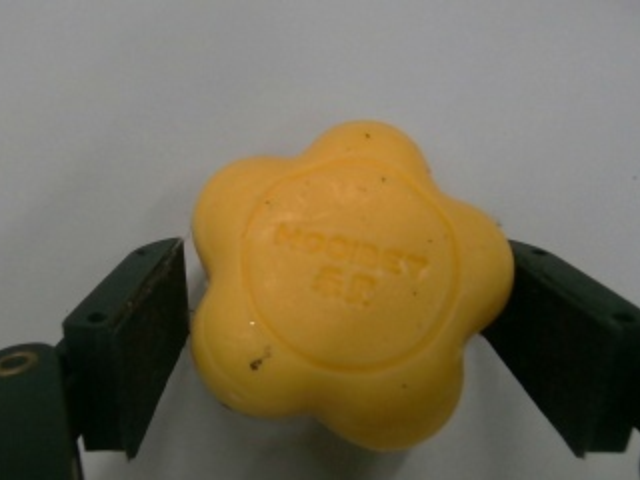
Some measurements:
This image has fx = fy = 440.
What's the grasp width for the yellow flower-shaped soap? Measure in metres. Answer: Around 0.05 m.
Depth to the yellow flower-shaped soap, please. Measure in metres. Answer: Around 0.08 m.
